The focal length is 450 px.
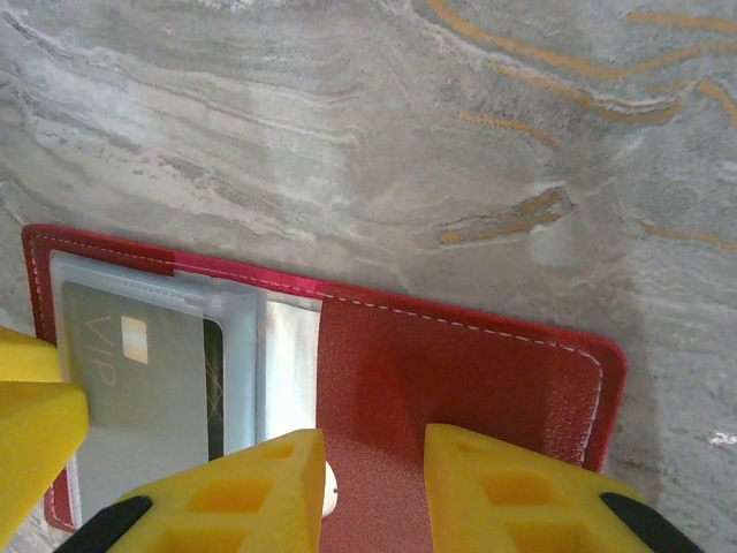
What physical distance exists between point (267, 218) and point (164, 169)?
32 mm

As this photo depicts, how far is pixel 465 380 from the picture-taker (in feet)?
0.293

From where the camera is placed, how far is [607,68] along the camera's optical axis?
7.0 centimetres

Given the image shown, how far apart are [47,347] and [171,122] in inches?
3.19

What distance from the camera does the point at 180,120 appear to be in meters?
0.104

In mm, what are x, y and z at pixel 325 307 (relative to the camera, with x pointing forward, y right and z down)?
(98, -10, 7)

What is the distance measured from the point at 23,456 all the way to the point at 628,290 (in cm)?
12.9

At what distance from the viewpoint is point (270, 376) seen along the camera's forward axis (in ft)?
0.356

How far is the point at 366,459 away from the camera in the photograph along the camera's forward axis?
0.103 m

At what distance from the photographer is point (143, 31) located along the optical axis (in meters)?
0.102

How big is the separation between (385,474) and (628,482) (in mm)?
49

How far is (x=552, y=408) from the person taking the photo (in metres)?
0.084

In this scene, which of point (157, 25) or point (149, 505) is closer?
point (149, 505)

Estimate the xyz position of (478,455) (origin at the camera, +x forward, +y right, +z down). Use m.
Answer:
(0.076, 0.018, 0.030)

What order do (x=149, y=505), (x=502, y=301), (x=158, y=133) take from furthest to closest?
1. (x=158, y=133)
2. (x=502, y=301)
3. (x=149, y=505)

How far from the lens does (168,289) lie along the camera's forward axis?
106mm

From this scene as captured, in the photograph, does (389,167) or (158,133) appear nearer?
(389,167)

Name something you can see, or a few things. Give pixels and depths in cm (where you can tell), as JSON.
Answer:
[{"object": "dark strip", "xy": [212, 386], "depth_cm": 10.7}, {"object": "small white stud", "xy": [331, 489]}]
